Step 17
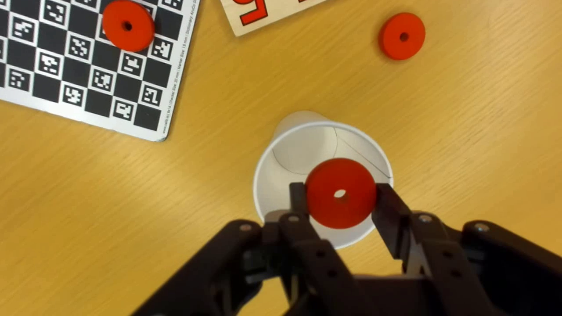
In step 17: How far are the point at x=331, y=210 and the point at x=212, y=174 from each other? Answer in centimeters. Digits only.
17.3
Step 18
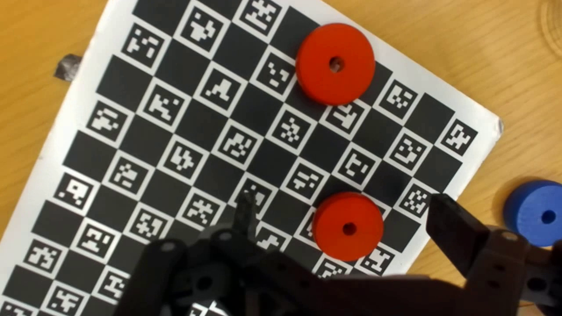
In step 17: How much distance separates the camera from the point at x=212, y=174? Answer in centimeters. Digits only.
31.1
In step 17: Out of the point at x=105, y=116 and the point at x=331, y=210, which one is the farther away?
point at x=105, y=116
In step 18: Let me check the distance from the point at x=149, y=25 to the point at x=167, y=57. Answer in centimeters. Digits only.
1.6
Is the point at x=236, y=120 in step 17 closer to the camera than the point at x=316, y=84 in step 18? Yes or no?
no
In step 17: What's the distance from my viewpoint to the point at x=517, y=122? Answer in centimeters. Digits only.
30.7
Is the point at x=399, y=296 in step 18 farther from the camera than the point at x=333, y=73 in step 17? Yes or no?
no
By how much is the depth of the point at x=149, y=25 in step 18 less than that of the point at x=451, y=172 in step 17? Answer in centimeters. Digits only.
17.5
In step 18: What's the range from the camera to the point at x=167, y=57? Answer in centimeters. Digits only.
15.1
